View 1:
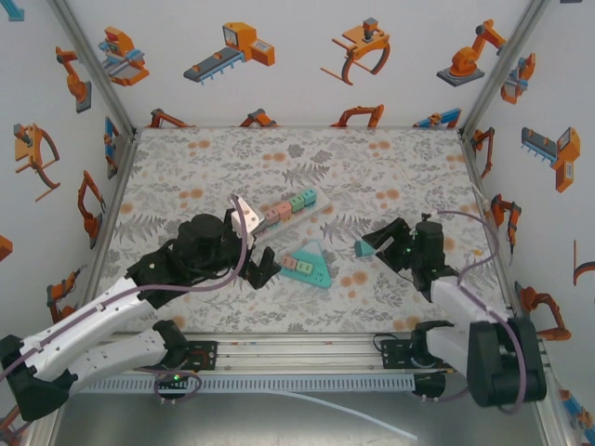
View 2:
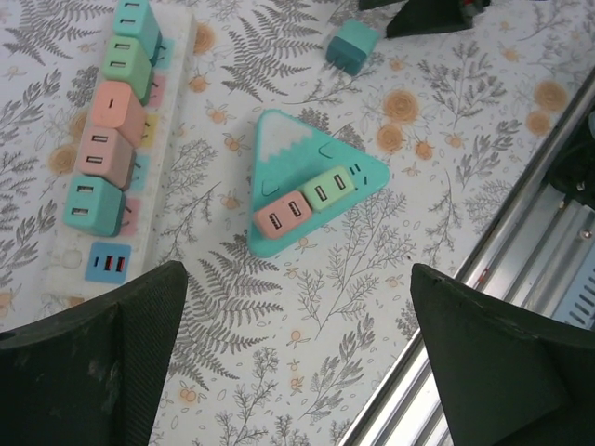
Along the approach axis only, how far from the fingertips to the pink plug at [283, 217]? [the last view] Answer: 10.3cm
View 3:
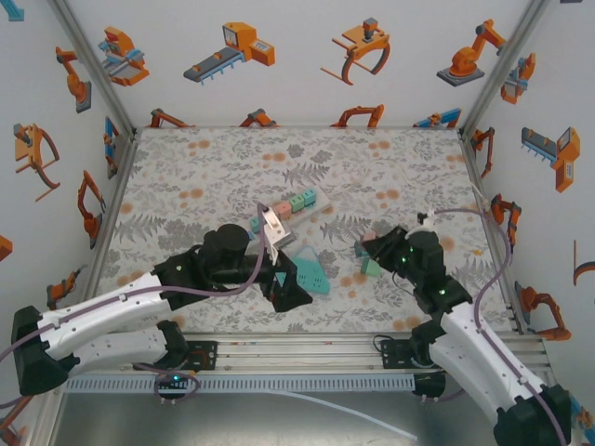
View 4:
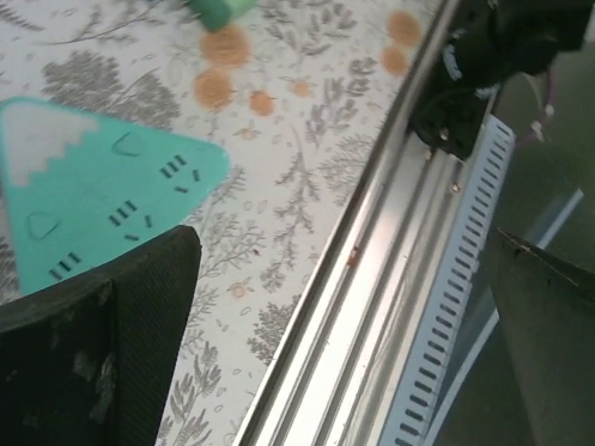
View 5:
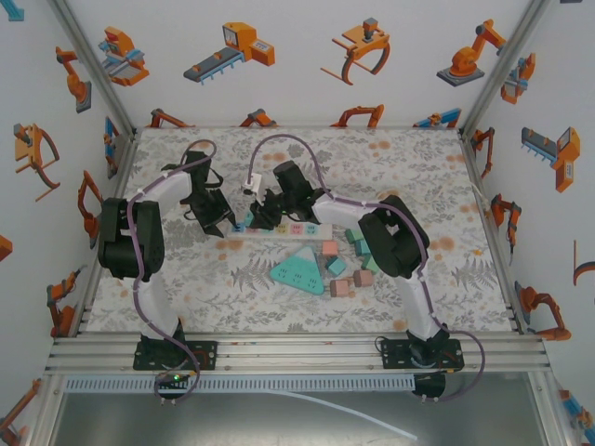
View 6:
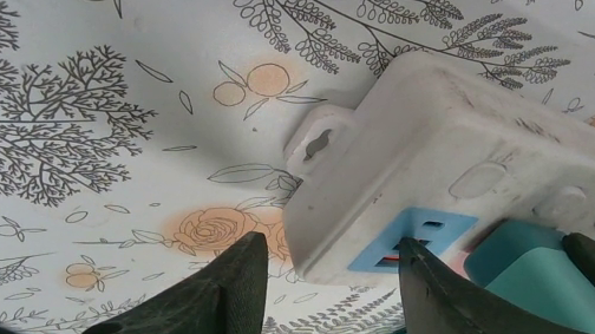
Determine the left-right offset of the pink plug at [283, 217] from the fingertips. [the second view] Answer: left 1.0cm
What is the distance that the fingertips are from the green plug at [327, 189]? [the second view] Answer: 14.9cm
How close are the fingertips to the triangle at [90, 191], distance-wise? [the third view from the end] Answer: 19.0cm
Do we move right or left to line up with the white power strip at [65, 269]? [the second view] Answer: left
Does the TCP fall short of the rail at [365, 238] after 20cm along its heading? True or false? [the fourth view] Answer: false
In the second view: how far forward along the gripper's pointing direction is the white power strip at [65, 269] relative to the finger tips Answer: 8.3cm
